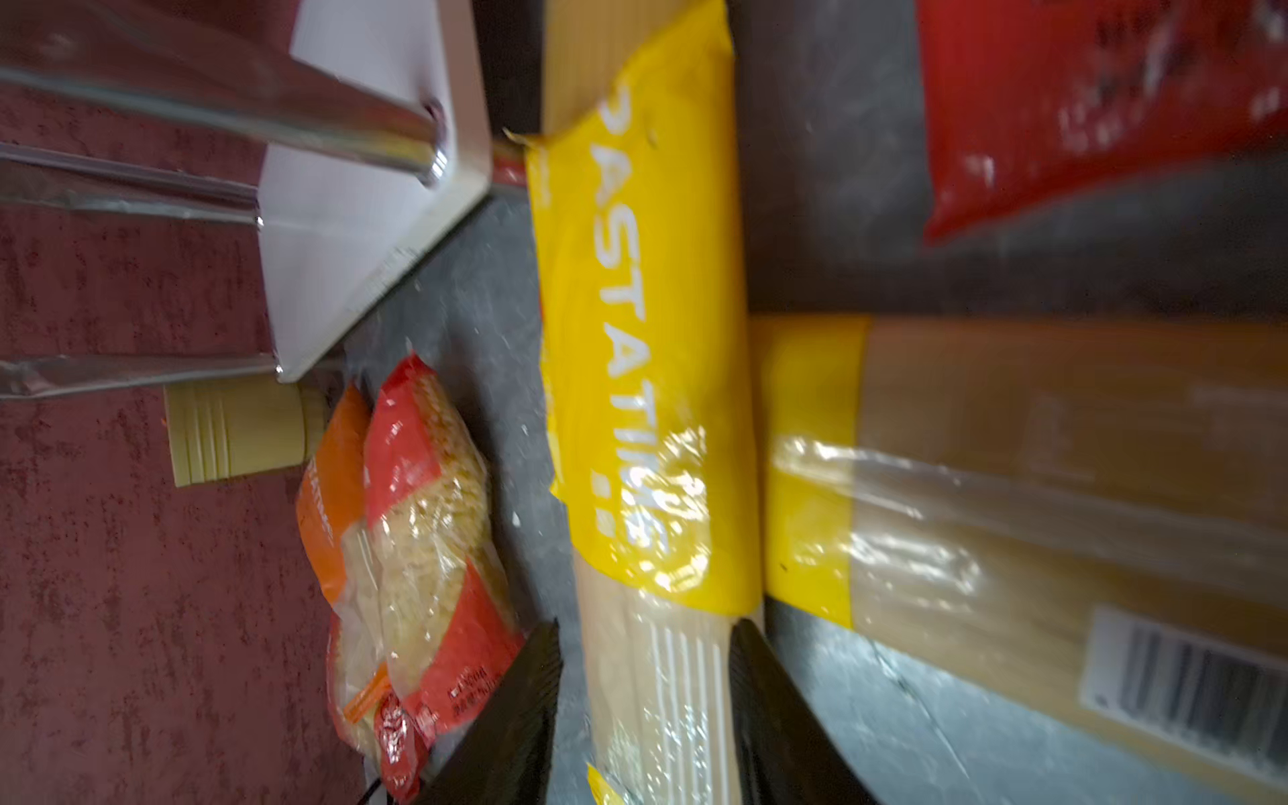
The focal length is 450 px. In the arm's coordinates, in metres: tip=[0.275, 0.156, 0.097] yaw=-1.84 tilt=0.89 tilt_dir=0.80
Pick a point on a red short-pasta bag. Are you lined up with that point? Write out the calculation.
Red short-pasta bag: at (1075, 93)
Going straight down, the gripper lands at: (781, 555)
Offset right in the image ≈ 0.058 m
Offset up in the image ≈ 0.103 m
Image right, in the arm's axes = (cos(yaw), sin(yaw)) = (cos(-1.84), sin(-1.84)) = (-0.266, -0.964)
Image up, in the arm's axes = (-sin(yaw), cos(yaw)) = (0.964, -0.266)
Move = offset right * image right + offset up * image up = 0.058 * (-0.266, -0.964) + 0.103 * (0.964, -0.266) = (0.084, -0.083) m
Target = tip + move = (0.275, 0.156) + (0.084, -0.083) = (0.359, 0.073) m
Distance to move = sqrt(0.084^2 + (-0.083)^2) = 0.118 m
Lined up (within 0.02 m)? 0.118 >= 0.02, so no
